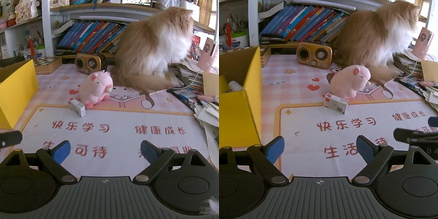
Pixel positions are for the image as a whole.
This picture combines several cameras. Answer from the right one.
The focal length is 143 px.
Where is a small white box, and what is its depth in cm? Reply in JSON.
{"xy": [336, 103], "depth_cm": 31.4}
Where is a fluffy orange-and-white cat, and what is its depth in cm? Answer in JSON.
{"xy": [379, 34], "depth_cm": 44.1}
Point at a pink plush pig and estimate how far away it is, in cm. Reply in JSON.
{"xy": [351, 80], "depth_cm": 31.5}
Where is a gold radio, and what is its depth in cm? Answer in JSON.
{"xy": [314, 58], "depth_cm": 48.5}
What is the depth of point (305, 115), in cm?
30.4
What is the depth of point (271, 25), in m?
0.581
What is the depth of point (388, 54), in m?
0.487
